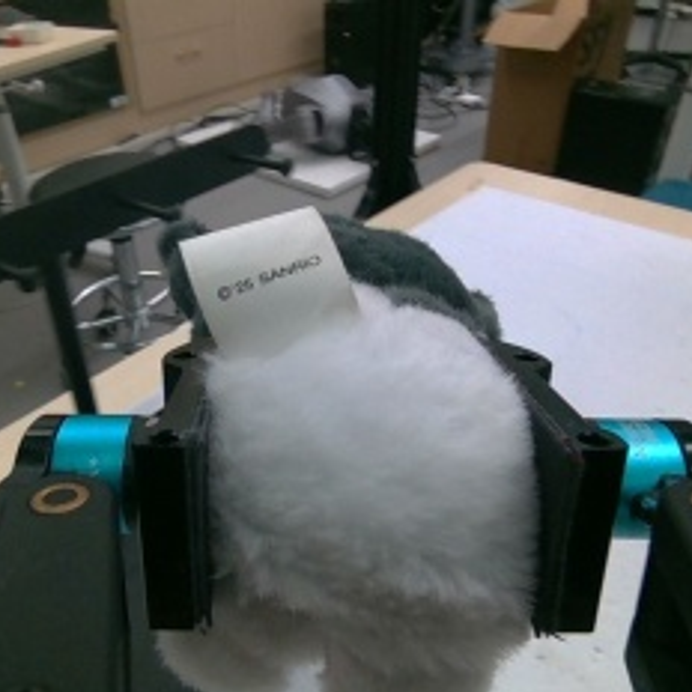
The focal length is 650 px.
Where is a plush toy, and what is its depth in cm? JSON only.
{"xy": [377, 484], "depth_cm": 7.8}
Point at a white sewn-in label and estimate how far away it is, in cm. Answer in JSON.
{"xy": [269, 281], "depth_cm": 9.1}
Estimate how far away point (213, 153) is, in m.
0.313
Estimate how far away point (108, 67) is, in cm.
276.6
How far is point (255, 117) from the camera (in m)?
2.663
